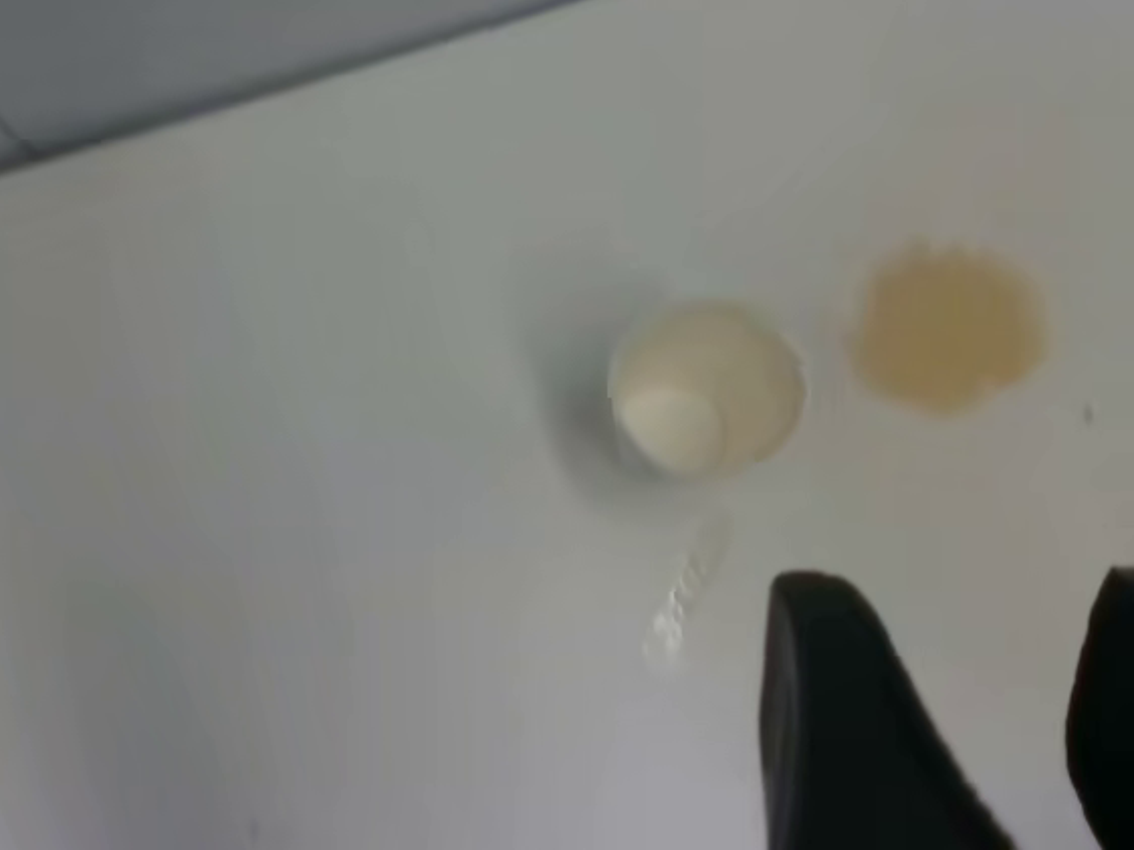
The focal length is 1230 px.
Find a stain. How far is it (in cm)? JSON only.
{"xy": [943, 328], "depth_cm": 68.3}
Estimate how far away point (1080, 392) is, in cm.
67.4
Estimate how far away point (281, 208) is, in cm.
70.0
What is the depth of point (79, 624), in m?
0.635
